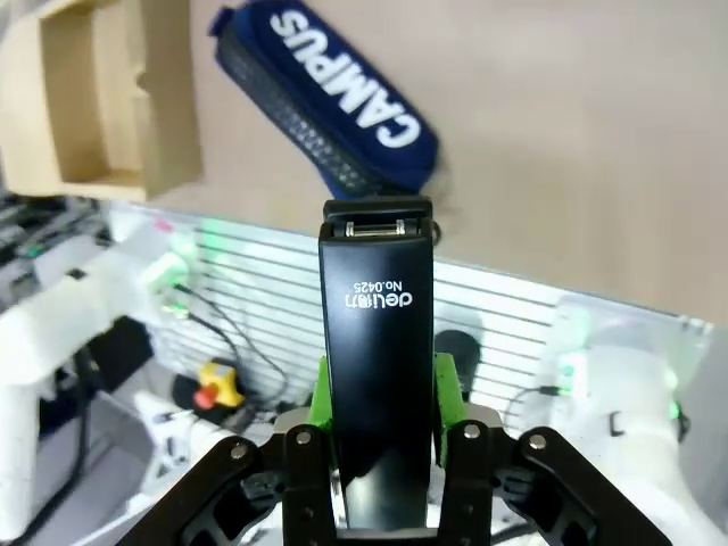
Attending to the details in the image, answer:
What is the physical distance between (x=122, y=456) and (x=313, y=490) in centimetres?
363.6

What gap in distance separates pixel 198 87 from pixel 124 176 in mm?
147

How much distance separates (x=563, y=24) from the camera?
240 mm

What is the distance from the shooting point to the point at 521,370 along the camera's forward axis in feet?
1.83

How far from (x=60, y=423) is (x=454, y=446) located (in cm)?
323.0

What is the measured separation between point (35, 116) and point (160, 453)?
89.0cm

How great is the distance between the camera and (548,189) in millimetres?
307

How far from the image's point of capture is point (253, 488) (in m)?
0.10

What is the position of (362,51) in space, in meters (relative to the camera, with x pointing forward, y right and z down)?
(0.307, -0.001, -0.190)

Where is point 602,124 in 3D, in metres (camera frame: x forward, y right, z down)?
(0.265, 0.182, -0.120)

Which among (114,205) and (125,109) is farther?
(114,205)

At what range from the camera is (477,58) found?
27.8cm

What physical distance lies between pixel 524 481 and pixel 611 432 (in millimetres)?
345

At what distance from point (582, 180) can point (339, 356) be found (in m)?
0.27

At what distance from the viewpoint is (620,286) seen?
31.7 centimetres

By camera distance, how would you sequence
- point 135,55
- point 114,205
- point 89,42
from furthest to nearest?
point 114,205 > point 89,42 > point 135,55

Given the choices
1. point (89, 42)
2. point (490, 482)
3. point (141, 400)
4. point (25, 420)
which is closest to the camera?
point (490, 482)

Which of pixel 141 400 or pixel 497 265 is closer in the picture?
pixel 497 265

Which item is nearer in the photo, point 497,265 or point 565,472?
point 565,472

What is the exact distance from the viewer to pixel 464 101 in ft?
0.98

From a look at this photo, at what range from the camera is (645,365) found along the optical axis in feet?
1.37

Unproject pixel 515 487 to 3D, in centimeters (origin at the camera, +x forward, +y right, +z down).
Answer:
(10.1, 4.3, 5.8)

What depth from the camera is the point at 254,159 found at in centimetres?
39.8
